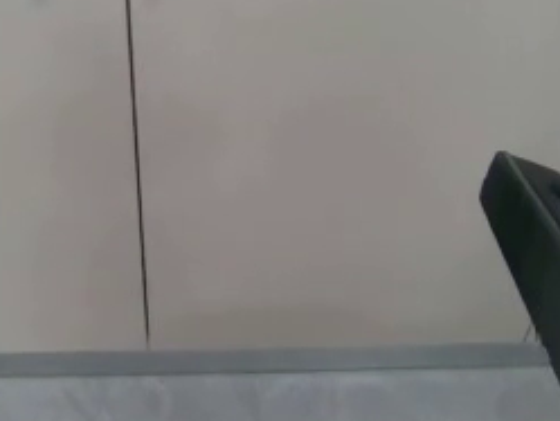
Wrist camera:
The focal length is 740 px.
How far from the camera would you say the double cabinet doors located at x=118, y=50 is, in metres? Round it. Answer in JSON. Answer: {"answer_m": 0.53}
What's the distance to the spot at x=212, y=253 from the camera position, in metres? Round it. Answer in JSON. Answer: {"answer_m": 0.68}
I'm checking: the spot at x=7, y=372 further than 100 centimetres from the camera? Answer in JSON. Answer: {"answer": false}
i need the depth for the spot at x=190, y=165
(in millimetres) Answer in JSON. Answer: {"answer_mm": 610}
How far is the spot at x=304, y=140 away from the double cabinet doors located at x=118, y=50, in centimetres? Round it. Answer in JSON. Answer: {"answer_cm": 17}
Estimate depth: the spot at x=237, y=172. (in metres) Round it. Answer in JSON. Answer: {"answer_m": 0.62}
